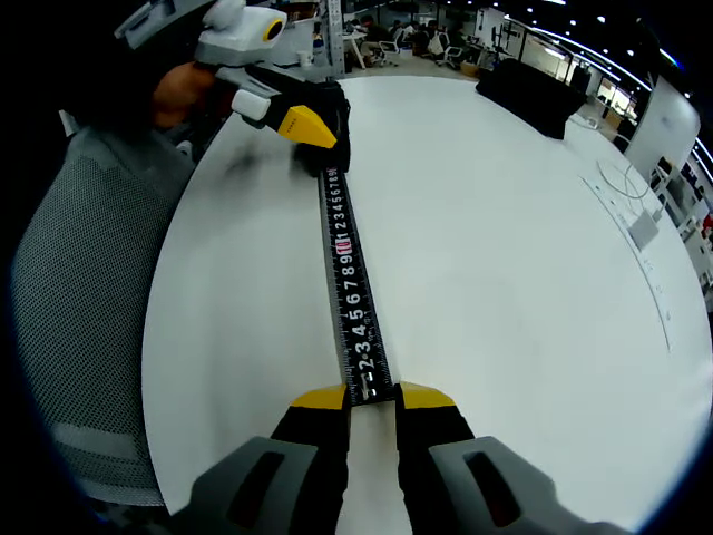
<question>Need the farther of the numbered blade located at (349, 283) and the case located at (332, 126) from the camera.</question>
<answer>The case</answer>
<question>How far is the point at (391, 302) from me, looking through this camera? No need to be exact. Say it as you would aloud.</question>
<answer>Six inches</answer>
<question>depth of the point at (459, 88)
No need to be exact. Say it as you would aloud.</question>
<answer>Fifteen inches</answer>
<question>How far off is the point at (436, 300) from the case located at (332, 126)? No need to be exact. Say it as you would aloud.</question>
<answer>Six inches</answer>
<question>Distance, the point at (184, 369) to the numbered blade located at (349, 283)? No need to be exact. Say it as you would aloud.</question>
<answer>Six inches</answer>
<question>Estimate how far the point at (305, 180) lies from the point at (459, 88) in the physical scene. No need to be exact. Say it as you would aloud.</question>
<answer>Eighteen inches</answer>
